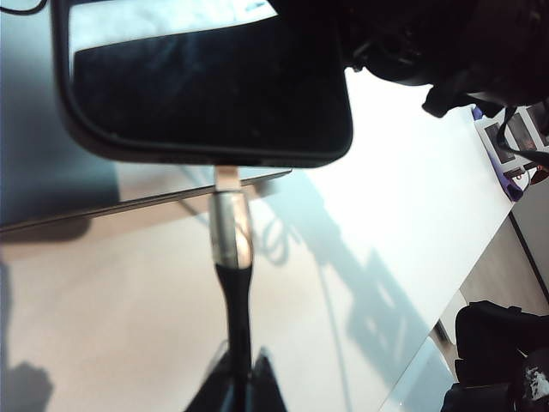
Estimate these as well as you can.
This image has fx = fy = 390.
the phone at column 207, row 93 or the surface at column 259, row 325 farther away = surface at column 259, row 325
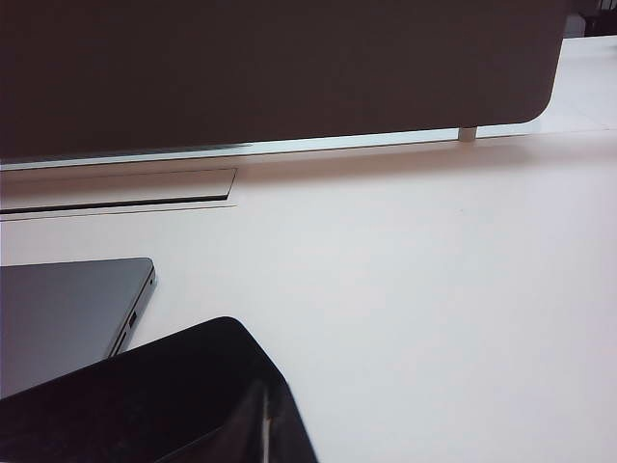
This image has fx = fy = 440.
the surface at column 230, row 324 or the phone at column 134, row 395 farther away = surface at column 230, row 324
